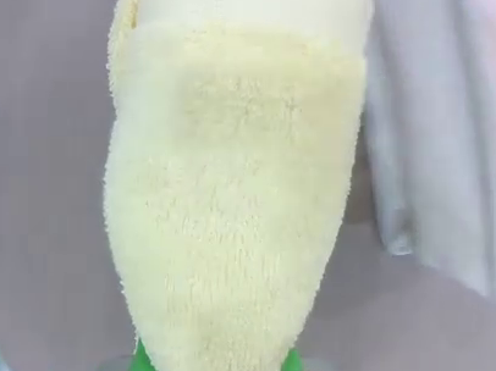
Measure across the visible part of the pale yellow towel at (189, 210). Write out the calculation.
True span ≈ 6.2 cm
Edges: (105, 203), (339, 225)
Span in the image = sqrt((339 - 105)^2 + (225 - 203)^2) = 235 px
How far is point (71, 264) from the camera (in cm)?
29.2
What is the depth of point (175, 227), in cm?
10.5
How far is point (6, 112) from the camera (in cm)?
25.3
